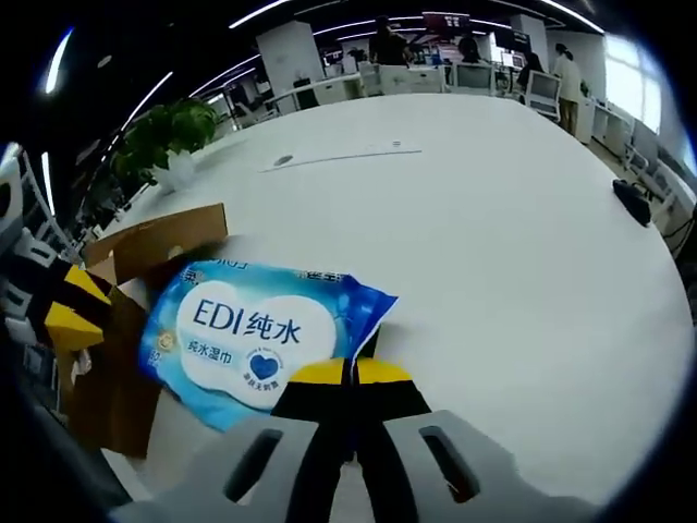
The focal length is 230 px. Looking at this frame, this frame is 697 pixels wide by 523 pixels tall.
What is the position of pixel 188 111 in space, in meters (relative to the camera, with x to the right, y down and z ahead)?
(-0.451, -0.409, 0.426)

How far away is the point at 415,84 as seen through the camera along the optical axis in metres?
1.975

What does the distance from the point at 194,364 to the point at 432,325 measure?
0.516 feet

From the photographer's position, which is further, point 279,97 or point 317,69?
point 317,69

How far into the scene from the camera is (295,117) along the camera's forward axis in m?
0.730

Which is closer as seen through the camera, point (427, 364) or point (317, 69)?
point (427, 364)

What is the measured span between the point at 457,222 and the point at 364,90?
2965 millimetres

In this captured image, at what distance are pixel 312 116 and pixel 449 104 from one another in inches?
17.60

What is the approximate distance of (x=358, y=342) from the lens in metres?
0.113

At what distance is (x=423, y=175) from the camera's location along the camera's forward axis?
261 mm

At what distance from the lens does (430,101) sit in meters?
0.552

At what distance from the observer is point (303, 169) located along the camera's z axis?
349 millimetres

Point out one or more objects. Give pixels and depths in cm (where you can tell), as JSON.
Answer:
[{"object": "blue wipes pack", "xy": [260, 336], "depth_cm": 12.0}, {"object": "white bench", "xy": [490, 240], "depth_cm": 17.5}, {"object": "potted plant", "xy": [162, 136]}]

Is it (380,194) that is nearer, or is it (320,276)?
(320,276)

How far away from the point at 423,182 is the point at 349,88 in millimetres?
3026

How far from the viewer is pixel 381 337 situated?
144 mm

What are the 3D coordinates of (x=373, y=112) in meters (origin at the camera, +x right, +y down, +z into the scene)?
(0.062, -0.392, 0.532)

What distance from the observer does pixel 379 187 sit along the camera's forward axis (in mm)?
261
